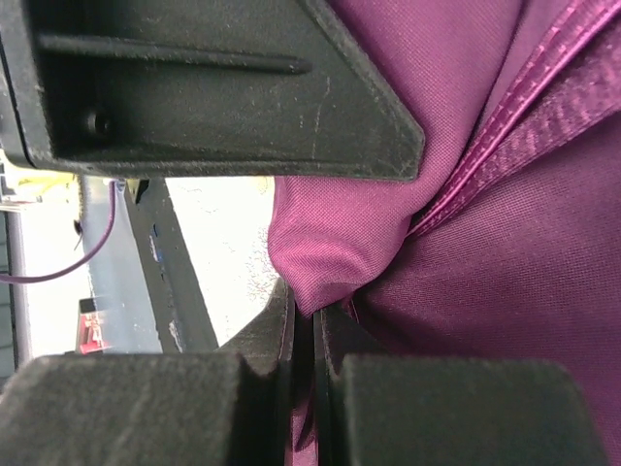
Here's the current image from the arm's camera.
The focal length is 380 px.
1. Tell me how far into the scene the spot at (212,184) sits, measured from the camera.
24.1 cm
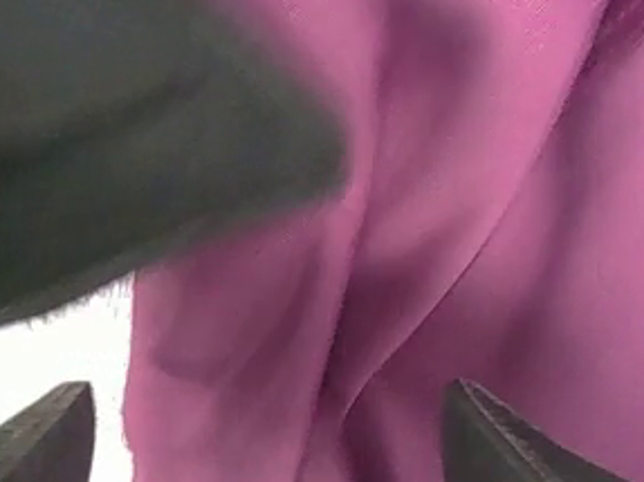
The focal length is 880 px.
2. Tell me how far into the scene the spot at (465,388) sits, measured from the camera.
13.8 cm
